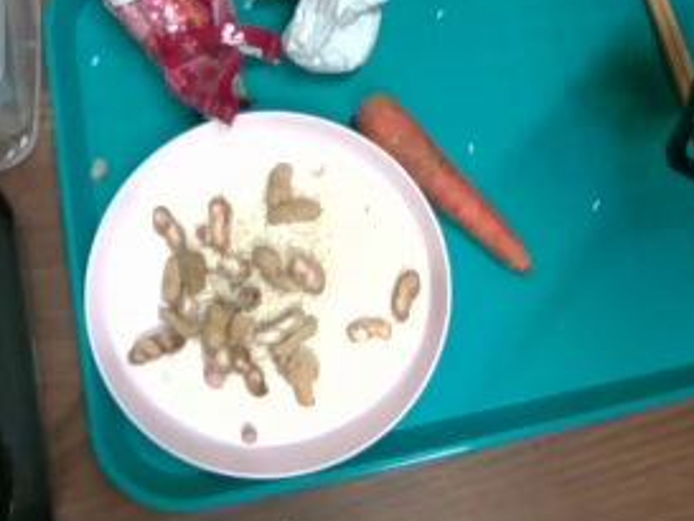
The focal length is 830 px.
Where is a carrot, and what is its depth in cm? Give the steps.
Position in the image: (387, 123)
Edges: (364, 103), (530, 264)
Size in pixels = √((530 - 364)² + (264 - 103)²) = 231 px
Actual size ≈ 12.8 cm
Distance from the camera = focal length · actual size / size in pixels = 830 · 12.8 / 231 = 46.0 cm
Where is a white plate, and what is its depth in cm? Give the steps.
Position in the image: (313, 438)
Edges: (85, 294), (448, 294)
Size in pixels = 448 - 85 = 363 px
Actual size ≈ 18.7 cm
Distance from the camera = focal length · actual size / size in pixels = 830 · 18.7 / 363 = 42.8 cm
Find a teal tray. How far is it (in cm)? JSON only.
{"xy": [517, 57], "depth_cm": 49.9}
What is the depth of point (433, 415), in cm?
44.6
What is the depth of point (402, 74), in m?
0.483
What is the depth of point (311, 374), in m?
0.432
